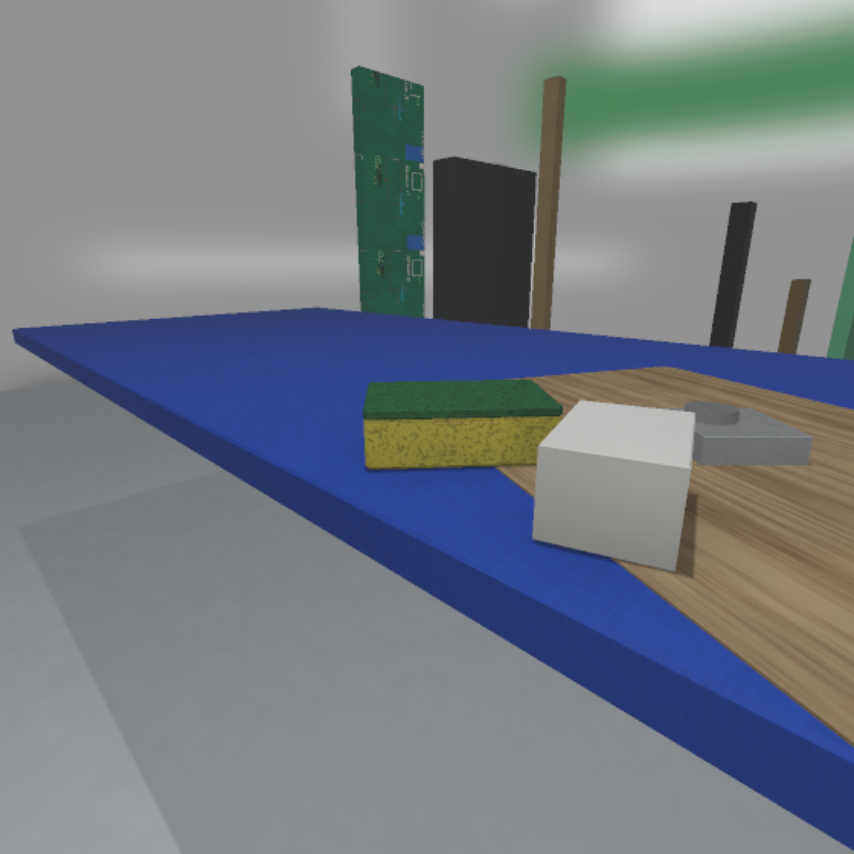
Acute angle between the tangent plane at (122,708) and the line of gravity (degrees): 90 deg
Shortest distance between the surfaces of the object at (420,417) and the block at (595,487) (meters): 0.016 m
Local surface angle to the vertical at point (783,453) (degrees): 0 deg
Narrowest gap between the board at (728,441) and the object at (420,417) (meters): 0.083 m
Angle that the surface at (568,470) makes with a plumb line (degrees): 0 deg
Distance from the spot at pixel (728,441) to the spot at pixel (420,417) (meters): 0.180 m
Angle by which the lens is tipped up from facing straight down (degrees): 73 deg
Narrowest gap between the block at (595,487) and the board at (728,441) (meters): 0.050 m
